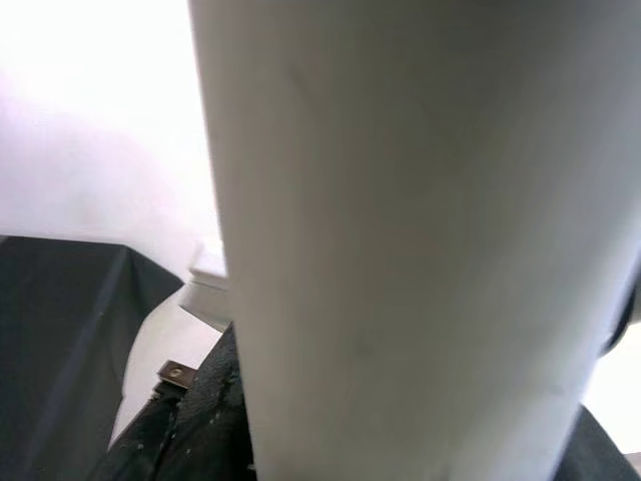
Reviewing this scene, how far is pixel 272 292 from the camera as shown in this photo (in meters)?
0.054

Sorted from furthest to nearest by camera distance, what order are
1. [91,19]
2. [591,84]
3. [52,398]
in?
[91,19] → [52,398] → [591,84]

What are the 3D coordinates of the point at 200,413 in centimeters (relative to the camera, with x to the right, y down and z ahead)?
(-1.8, 2.5, 6.0)

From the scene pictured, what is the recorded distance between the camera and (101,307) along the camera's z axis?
41.6 cm

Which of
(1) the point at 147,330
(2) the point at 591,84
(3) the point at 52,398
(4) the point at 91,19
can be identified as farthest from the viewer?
(1) the point at 147,330

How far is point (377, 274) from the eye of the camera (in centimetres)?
4.8

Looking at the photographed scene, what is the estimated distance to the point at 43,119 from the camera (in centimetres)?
48.0

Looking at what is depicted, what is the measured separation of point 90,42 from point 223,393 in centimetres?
54.3

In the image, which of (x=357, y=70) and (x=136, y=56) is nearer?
(x=357, y=70)

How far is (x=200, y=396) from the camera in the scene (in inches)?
2.47

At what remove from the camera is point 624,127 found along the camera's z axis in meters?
0.047

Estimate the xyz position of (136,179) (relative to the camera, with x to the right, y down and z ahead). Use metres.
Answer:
(-0.248, -0.082, 0.538)

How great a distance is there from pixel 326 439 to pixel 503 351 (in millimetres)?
27

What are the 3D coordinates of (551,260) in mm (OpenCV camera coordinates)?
(27, 2, 49)

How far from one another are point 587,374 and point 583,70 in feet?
0.140

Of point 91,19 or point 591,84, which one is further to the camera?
point 91,19

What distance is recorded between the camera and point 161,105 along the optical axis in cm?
51.8

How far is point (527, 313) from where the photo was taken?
51 millimetres

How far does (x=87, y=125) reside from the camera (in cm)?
49.7

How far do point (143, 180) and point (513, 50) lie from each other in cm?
56.6

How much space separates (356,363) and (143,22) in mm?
552

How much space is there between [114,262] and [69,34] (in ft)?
0.861

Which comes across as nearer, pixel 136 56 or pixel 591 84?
pixel 591 84
